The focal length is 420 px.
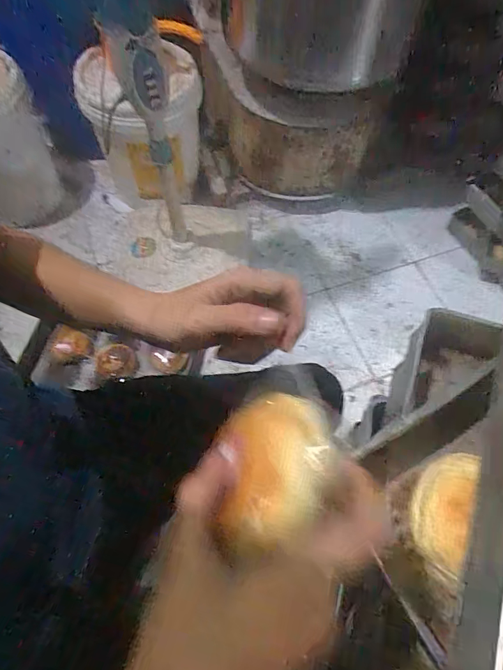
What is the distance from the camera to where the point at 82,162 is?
4.049 ft

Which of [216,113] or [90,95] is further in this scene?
[216,113]

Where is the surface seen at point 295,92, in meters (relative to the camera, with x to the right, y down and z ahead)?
(0.098, -0.543, 0.945)

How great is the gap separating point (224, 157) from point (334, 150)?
1.035 feet

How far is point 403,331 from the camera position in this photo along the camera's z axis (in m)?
1.14

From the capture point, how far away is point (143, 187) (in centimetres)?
113.4

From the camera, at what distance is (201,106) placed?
1.12 meters

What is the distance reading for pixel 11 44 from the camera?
1.03 metres

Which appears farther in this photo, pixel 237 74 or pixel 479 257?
pixel 479 257

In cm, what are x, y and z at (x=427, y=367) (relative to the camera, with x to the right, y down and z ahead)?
(19.3, 3.5, 46.4)

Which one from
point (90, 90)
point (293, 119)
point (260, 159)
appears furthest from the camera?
point (260, 159)

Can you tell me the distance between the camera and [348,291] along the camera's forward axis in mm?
1213

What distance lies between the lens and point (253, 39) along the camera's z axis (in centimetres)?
85.7

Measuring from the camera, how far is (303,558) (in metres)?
0.19

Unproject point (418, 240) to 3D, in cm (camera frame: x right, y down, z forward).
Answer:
(49.2, -27.8, 124.8)

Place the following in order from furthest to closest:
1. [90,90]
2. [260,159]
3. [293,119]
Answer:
1. [260,159]
2. [293,119]
3. [90,90]

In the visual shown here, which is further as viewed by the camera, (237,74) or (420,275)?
(420,275)

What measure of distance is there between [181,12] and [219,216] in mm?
551

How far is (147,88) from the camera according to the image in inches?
28.01

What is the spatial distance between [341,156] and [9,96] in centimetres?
79.9

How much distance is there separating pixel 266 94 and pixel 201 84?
0.18 m

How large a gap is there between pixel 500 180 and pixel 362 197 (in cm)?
34.5

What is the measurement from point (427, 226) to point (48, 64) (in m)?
1.08
